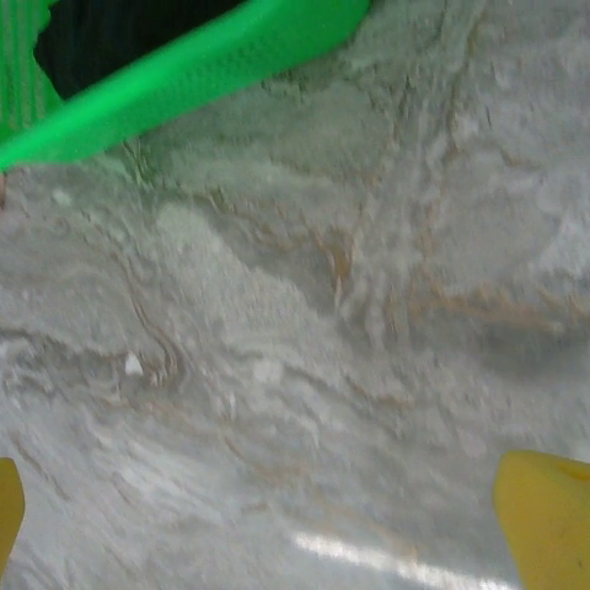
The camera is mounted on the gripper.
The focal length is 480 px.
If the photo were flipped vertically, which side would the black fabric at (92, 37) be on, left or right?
left
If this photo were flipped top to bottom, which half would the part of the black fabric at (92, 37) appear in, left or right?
left
